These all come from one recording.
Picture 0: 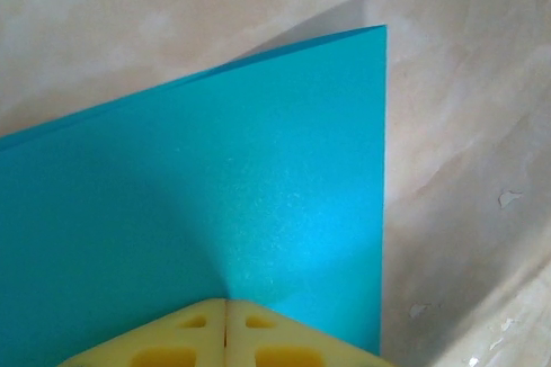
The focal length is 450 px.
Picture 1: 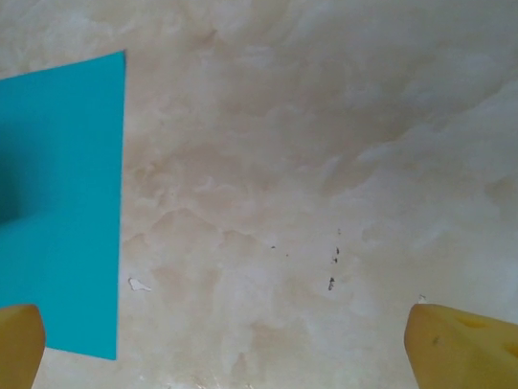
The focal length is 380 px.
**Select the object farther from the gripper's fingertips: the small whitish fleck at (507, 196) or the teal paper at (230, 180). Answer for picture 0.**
The small whitish fleck

